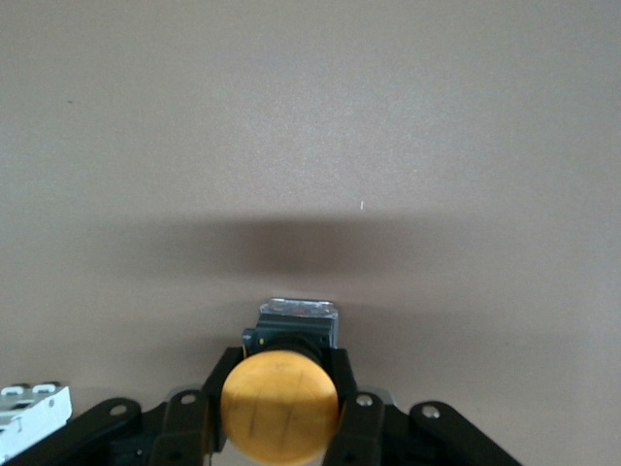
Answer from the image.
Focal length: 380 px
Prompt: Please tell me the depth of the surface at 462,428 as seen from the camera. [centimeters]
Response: It's about 10.1 cm away.

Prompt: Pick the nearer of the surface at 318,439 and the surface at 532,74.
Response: The surface at 318,439 is in front.

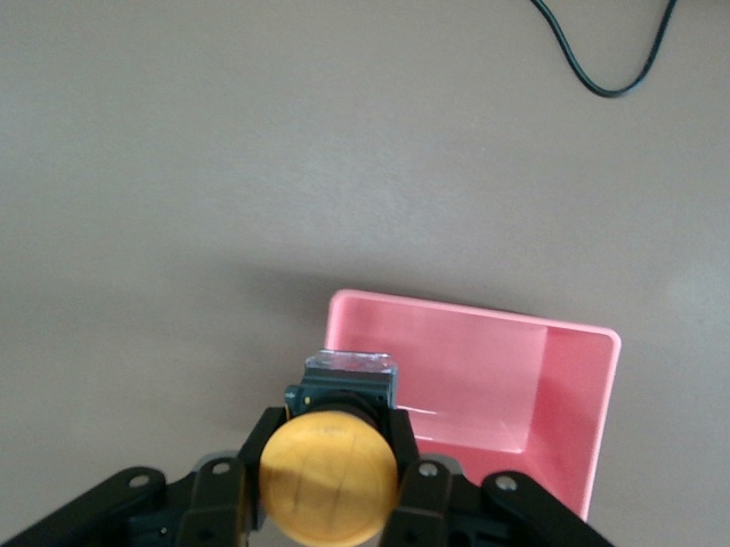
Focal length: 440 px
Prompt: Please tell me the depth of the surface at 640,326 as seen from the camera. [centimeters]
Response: It's about 28.9 cm away.

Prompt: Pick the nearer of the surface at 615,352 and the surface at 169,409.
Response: The surface at 615,352 is in front.

